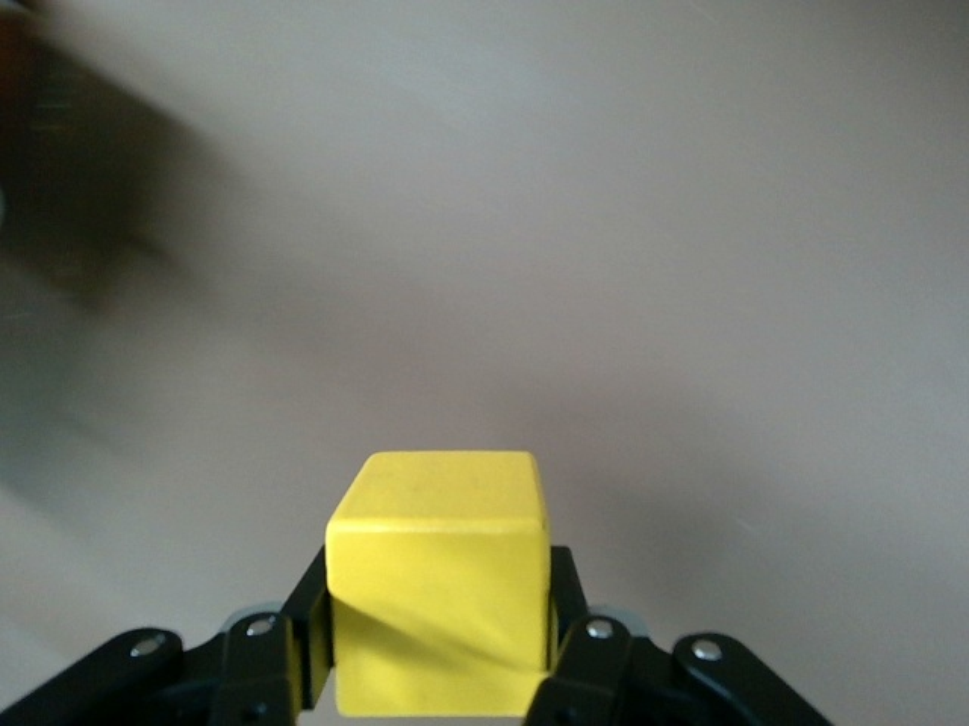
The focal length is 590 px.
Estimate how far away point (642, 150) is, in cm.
36.7
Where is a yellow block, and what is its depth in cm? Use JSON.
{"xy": [435, 533], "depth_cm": 12.6}
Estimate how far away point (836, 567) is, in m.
0.396
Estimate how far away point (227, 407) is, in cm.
45.1
